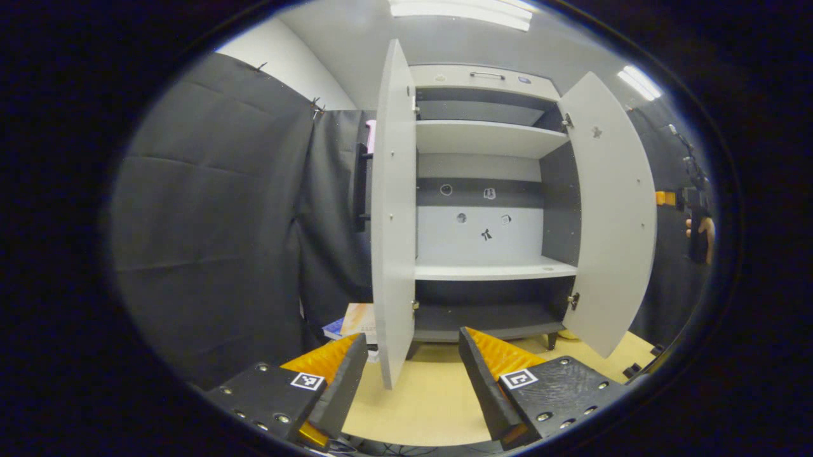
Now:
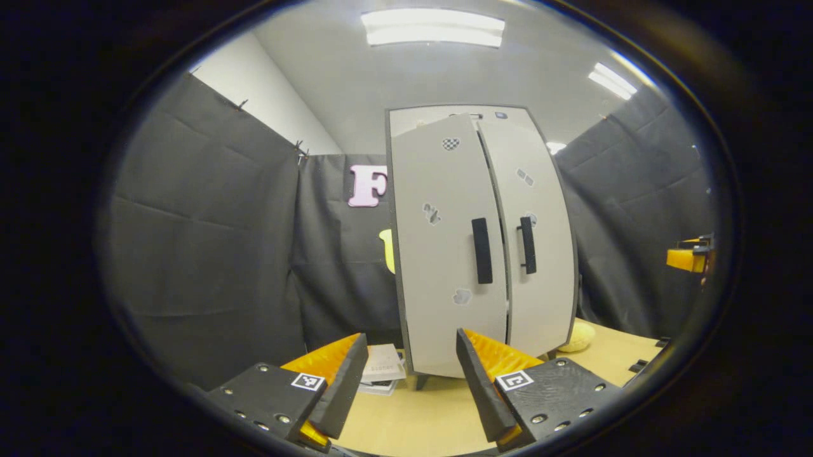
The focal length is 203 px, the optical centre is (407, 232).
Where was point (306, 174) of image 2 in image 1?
[320, 127]
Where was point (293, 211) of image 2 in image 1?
[303, 161]
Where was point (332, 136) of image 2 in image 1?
[352, 95]
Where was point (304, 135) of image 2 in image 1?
[323, 93]
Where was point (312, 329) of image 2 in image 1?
[310, 281]
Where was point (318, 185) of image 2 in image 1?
[331, 137]
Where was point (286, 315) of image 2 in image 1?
[285, 265]
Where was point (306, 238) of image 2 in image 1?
[314, 188]
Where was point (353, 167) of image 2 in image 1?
[369, 122]
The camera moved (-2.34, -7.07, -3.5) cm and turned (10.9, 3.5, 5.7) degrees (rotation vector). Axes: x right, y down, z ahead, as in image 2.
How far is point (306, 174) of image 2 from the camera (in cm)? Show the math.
Same point in image 1: (320, 127)
Lens distortion: too large to triangulate
Estimated depth ≈ 116.1 cm
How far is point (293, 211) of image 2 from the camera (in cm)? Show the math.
Same point in image 1: (303, 161)
Lens distortion: too large to triangulate
Estimated depth ≈ 109.2 cm
